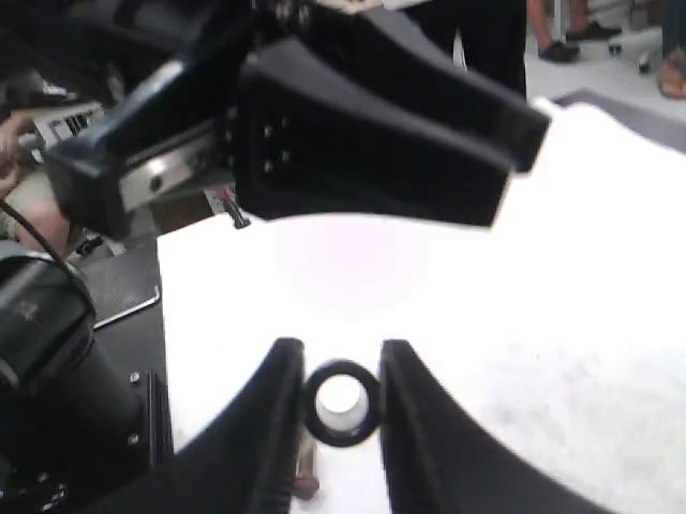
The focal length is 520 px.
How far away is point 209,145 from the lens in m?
0.156

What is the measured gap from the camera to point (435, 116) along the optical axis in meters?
0.179

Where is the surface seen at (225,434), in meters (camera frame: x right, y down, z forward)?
(-0.018, 0.030, 0.078)

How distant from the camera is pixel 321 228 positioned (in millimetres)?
646

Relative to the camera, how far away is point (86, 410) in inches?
15.38

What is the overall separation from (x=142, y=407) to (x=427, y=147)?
40.0cm

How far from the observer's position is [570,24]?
318.7 cm

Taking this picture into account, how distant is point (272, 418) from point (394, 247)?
0.497 metres

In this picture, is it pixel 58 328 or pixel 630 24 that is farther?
pixel 630 24

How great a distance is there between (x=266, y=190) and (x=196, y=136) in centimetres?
2.5

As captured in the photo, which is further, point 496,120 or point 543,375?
point 543,375

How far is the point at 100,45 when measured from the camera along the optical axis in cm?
18.6

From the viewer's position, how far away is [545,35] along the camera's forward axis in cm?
311.1

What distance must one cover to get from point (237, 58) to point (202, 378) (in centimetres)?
37.6

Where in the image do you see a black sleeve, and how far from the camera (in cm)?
(318,409), 11.2 cm

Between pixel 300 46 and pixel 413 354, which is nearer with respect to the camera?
pixel 413 354

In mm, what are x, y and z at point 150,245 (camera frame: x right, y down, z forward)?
(-262, 17, 715)

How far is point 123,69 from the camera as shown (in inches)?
7.29
